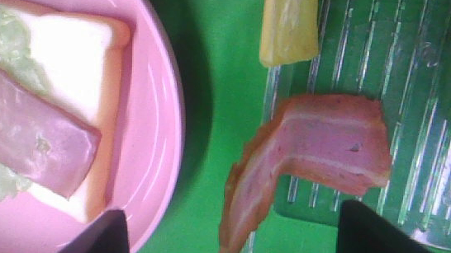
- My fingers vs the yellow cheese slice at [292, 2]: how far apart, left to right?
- 1.0 inches to the right
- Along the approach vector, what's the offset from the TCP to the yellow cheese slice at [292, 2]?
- ~2.2 inches
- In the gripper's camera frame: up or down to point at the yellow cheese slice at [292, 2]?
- Up
